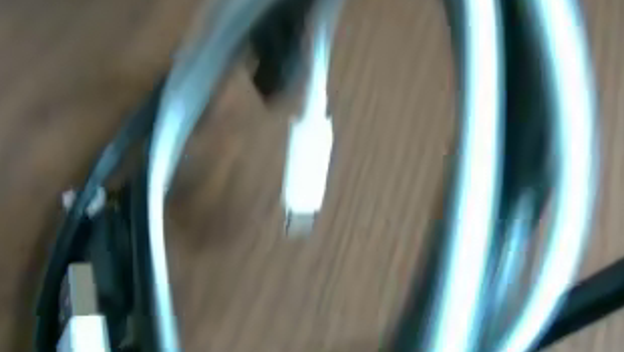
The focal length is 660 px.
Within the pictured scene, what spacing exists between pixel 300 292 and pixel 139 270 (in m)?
0.04

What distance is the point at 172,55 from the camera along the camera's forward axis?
0.21 metres

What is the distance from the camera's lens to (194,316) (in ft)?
0.54

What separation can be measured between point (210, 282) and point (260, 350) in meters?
0.02

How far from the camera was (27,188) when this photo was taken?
0.18 m

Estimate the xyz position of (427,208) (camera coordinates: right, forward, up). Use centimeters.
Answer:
(3.4, 18.7, -0.9)

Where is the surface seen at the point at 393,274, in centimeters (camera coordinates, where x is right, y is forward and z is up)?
(2.2, 17.5, -2.7)

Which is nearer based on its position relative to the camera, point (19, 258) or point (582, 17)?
point (19, 258)

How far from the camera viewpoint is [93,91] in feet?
0.64

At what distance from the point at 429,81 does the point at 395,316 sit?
8.3 centimetres

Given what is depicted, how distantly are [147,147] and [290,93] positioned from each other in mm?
47

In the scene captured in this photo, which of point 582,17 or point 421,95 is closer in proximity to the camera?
point 421,95

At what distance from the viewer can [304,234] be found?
0.18 meters

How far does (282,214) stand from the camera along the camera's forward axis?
0.594 ft

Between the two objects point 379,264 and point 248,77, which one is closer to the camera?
point 379,264

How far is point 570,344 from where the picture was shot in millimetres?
168

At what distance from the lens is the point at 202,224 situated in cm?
17.7

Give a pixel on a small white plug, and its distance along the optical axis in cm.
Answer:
[308, 163], 19.0 cm
